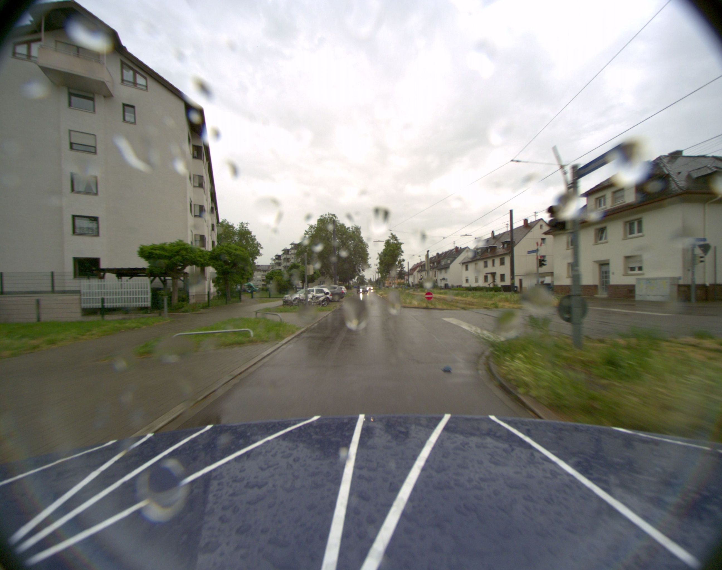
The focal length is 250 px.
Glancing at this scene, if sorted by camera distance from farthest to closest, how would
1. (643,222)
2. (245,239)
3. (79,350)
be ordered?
(245,239) → (643,222) → (79,350)

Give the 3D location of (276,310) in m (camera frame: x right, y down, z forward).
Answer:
(-5.39, 1.41, 15.91)

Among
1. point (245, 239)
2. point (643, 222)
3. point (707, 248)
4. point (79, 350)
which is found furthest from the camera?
point (245, 239)

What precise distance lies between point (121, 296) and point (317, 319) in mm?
11441

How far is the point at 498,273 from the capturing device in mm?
44329

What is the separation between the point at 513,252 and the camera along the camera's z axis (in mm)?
34121

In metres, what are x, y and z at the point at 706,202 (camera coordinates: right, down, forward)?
(21.99, -5.46, 16.21)

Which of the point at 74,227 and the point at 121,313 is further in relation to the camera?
the point at 74,227

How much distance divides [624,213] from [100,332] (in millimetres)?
31496

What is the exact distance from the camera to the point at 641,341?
14.5 feet

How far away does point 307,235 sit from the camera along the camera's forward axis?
63.4m

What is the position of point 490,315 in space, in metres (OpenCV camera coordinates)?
(6.37, 1.39, 12.66)

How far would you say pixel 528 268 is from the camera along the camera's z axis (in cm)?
4010

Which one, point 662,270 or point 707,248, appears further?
point 662,270

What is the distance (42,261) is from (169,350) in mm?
18492

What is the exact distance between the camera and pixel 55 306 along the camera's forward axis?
1386 cm

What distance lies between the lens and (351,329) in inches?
383

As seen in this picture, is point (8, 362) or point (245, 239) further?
point (245, 239)

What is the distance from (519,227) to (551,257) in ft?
27.8

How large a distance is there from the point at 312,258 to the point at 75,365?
62750 mm

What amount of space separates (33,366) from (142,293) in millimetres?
10207

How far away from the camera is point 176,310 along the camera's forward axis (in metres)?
14.8

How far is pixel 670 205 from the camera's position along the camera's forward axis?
1665 centimetres
